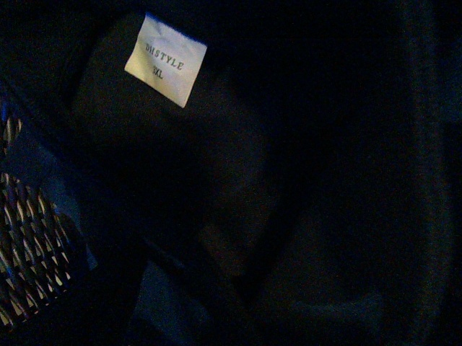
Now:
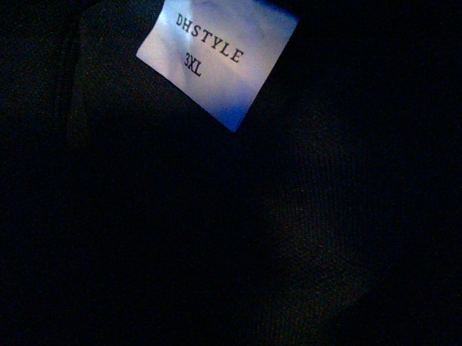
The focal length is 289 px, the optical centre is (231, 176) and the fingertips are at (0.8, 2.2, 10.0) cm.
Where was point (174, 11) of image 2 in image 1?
[143, 42]
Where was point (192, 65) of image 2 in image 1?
[157, 73]
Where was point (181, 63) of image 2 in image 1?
[151, 71]
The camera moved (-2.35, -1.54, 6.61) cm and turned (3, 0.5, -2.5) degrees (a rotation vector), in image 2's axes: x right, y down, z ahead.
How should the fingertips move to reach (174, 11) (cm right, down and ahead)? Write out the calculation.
Match in image 1: (143, 42)
Lens distortion: small
With the camera's turn undone = (143, 42) rotated by (-3, -0.5, 2.5) degrees = (148, 56)
Parallax in y = 56 - 11 = 45 px
Pixels from centre = 56 - 176 = -120 px
Depth = (focal length * move down - pixels from centre * move ahead) / parallax = (289 * (-1.54) - (-120) * 6.61) / 45 = (-445.06 - (-793.2)) / 45 = 348.14 / 45 = 7.7 cm
Right of the camera = (x - centre x) * depth / focal length = (174 - 231) * 7.7 / 289 = -1.5 cm
Down from the camera = (y - centre y) * depth / focal length = (11 - 176) * 7.7 / 289 = -4.4 cm
Offset = (right, down, depth) - fingertips = (-1.5, -4.4, 7.7) - (0.8, 2.2, 10.0) = (-2.3, -6.6, -2.3) cm
Between the fingers? no
